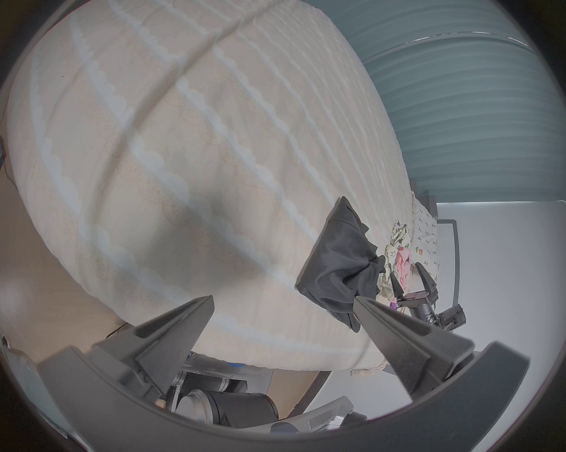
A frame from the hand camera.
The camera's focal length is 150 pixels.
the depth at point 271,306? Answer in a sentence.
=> The depth of point 271,306 is 0.176 m.
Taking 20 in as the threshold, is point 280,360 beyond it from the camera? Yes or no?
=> No
